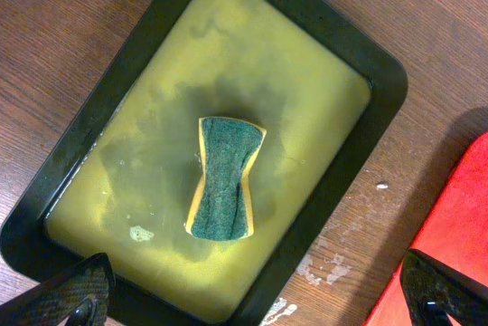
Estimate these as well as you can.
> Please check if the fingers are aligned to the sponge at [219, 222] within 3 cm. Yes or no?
No
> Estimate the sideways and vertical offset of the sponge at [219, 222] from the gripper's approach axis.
Left: 2.9 cm / down: 6.2 cm
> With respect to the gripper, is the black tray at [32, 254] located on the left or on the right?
Left
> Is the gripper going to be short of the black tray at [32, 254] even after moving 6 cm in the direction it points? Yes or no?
Yes
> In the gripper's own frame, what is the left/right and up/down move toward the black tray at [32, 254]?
Left: 15.9 cm / down: 7.5 cm
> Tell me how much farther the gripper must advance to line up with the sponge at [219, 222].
Around 10.5 cm
